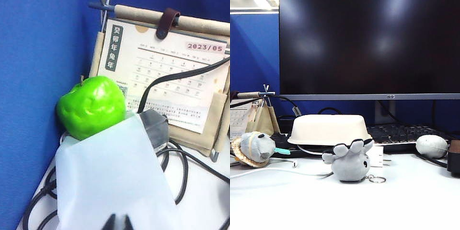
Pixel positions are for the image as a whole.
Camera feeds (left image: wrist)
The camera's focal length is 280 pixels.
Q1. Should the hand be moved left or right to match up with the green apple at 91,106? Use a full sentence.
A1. The green apple at 91,106 is positioned to the gripper's left.

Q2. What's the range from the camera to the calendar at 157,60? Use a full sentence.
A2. From where the picture was taken, the calendar at 157,60 is about 35.7 cm away.

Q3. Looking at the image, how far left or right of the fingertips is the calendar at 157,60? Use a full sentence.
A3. Compared with the fingertips, the calendar at 157,60 sits off to the side by 2.0 cm to the right.

